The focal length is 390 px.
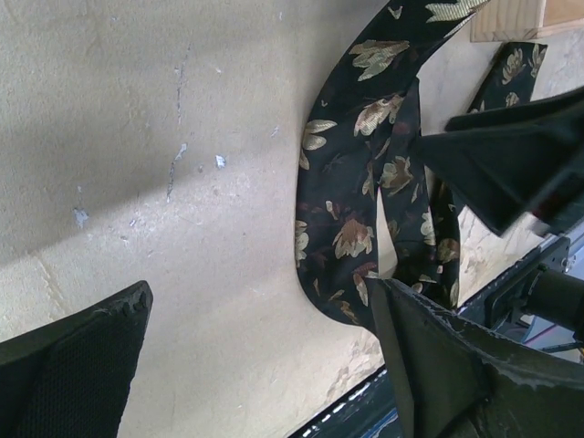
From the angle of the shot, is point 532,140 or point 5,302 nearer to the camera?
point 5,302

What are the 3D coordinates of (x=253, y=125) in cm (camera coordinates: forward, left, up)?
(21.1, 2.1, 5.0)

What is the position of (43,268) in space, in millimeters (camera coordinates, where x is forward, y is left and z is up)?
(168, 108, -22)

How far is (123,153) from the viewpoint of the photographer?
17.5 centimetres

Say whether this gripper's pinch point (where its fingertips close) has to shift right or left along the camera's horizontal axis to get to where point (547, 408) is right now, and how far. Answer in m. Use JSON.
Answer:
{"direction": "right", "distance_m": 0.047}

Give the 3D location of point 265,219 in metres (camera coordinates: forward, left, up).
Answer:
(0.234, 0.016, 0.000)

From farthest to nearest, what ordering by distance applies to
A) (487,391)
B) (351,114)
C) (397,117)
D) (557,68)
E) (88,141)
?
(557,68), (397,117), (351,114), (88,141), (487,391)

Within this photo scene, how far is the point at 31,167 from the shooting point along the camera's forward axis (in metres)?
0.155

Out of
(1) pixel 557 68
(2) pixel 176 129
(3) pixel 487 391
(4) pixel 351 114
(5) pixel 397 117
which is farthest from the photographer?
(1) pixel 557 68

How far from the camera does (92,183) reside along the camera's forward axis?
0.170 meters

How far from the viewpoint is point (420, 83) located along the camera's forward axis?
0.282 m

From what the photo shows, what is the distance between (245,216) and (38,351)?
14.8 centimetres

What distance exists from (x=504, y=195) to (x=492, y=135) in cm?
3.6

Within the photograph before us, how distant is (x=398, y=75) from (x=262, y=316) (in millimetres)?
164

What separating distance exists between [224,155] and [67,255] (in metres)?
0.088

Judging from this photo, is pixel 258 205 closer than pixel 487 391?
No

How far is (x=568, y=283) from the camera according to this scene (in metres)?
0.466

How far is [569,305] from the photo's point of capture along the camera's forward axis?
452 mm

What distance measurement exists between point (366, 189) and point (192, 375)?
0.157 m

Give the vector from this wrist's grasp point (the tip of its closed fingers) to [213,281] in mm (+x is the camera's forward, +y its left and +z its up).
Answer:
(76, 36, -9)

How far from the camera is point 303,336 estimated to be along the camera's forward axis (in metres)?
0.284

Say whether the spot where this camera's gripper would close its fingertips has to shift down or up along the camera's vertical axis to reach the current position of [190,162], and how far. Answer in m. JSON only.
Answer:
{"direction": "up", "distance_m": 0.054}

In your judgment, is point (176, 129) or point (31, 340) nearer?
point (31, 340)

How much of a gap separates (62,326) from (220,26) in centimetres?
14.9

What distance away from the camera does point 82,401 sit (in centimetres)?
9.8

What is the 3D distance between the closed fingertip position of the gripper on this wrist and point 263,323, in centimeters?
11.7

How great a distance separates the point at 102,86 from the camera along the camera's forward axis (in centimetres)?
16.2
